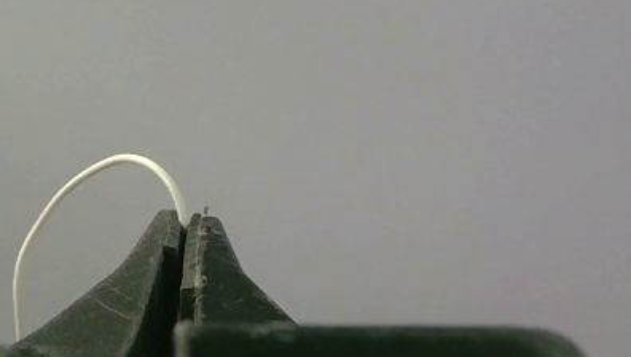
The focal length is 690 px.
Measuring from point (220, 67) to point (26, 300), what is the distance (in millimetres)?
385

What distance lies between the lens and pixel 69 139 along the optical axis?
2.379ft

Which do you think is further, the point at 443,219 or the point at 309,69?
the point at 443,219

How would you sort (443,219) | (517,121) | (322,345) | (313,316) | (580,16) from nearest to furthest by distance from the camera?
1. (322,345)
2. (580,16)
3. (517,121)
4. (443,219)
5. (313,316)

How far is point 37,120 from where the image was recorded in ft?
2.35

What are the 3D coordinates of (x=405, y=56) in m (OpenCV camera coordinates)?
(0.084, -0.118, 0.682)

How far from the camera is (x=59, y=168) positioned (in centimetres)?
73.9

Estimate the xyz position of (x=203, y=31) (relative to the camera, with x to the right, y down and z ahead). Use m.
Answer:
(-0.113, -0.147, 0.673)

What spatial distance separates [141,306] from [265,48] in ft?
2.00

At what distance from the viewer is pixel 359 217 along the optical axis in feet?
2.48

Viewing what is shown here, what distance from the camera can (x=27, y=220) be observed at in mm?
768

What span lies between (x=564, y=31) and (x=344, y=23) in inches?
7.88

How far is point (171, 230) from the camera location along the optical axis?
129mm

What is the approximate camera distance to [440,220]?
756 millimetres

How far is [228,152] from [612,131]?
37.7 cm

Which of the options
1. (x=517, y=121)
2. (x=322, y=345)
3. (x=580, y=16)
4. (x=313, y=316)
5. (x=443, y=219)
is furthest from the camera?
(x=313, y=316)

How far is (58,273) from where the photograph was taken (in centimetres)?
79.4

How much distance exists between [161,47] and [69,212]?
0.23 m

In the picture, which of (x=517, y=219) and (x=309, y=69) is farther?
(x=517, y=219)

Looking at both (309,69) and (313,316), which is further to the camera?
(313,316)

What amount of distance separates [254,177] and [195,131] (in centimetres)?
8.0

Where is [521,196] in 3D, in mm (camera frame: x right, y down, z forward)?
(206, 17, 742)

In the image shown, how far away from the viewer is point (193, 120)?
2.345 ft
